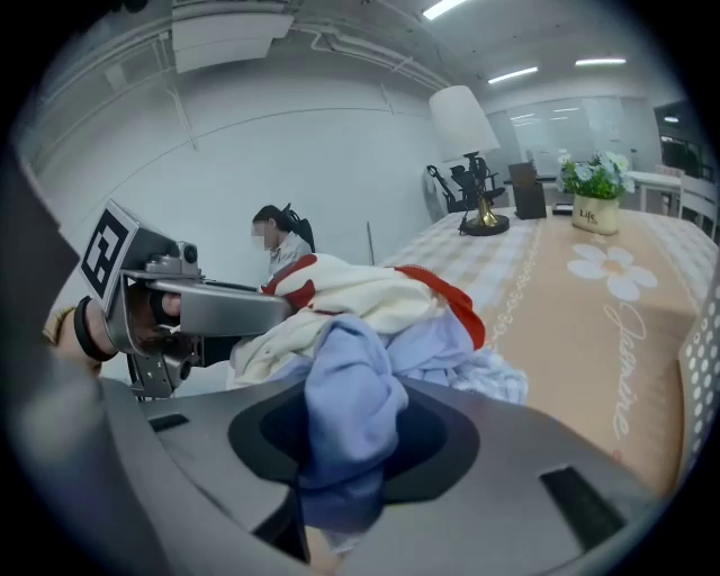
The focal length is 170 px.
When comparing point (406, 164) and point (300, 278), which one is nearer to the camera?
point (300, 278)

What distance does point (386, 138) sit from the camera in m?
1.814

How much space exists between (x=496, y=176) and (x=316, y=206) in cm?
544.2

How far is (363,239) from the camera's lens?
184.1 centimetres

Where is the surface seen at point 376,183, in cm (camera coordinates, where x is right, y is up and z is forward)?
(19.4, 121.2, 182.6)

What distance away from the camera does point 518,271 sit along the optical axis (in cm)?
22.8

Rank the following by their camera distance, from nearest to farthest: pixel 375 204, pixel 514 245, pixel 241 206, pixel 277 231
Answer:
1. pixel 514 245
2. pixel 277 231
3. pixel 241 206
4. pixel 375 204

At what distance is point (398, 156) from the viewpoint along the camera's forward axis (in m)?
1.965

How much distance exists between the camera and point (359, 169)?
5.492ft

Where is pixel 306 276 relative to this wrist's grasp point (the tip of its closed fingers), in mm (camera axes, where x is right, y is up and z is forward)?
(-33, 60, 17)

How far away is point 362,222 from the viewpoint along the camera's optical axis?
1803 mm

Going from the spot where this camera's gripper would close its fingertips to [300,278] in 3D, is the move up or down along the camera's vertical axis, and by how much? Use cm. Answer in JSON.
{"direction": "up", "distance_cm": 5.9}

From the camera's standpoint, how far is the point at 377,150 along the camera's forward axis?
1763 millimetres

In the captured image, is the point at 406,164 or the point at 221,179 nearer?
the point at 221,179

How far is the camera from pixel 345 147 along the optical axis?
5.047 ft

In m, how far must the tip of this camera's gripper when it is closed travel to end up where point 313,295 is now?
0.055

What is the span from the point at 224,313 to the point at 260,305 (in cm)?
2.4

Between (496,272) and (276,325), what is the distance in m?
0.337

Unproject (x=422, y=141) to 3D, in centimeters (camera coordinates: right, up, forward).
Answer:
(103.4, 240.2, 220.5)

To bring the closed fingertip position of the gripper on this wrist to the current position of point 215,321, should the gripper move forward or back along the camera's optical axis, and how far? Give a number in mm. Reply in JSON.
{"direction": "back", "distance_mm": 19}

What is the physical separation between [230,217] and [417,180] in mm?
2447

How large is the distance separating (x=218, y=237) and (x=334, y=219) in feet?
3.417

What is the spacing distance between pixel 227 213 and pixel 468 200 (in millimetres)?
2955

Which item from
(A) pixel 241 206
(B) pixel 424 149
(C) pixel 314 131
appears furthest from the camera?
(B) pixel 424 149

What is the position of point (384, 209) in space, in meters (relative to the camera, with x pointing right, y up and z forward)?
(0.295, 0.929, 1.947)

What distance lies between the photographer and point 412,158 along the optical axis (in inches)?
83.14
